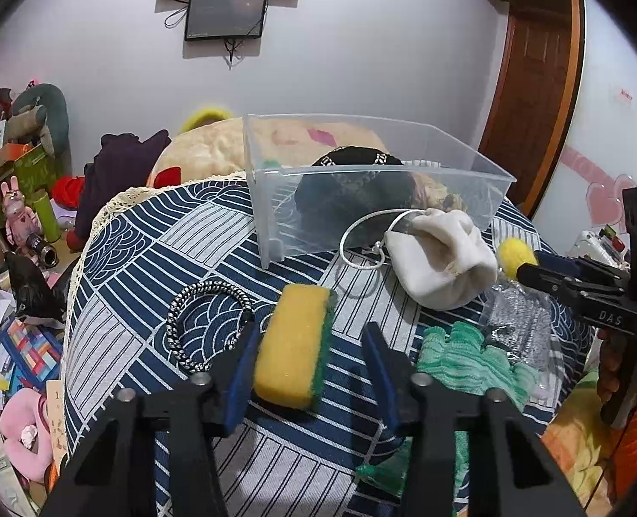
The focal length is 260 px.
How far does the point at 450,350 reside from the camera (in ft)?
0.41

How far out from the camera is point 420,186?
0.18 meters

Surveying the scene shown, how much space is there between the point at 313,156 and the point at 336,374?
0.831 ft

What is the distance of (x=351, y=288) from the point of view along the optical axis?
18.3 centimetres

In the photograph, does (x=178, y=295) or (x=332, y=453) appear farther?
(x=178, y=295)

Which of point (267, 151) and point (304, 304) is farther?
point (267, 151)

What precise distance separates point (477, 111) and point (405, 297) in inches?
94.30

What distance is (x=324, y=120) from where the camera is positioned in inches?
10.89

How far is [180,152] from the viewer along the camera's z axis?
21.36 inches

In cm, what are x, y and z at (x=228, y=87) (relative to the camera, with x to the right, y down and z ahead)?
(-47.5, -92.2, 113.9)

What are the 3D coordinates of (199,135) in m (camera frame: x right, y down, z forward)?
(-0.329, -0.345, 0.620)

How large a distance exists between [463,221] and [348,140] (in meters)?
0.20

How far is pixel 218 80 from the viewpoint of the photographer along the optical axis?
1089mm

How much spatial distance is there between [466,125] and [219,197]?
7.586ft

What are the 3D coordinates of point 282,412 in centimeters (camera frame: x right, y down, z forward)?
(-1.8, 8.1, 12.0)

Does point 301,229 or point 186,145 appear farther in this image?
point 186,145

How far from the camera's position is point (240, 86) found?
116.0cm

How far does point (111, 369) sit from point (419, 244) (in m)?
0.22

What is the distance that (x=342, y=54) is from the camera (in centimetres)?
118.8

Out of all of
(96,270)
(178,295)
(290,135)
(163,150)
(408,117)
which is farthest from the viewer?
(408,117)

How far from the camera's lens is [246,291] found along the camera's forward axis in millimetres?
174

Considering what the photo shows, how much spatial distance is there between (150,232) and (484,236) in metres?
0.34

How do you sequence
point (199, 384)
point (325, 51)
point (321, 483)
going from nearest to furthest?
point (199, 384) → point (321, 483) → point (325, 51)
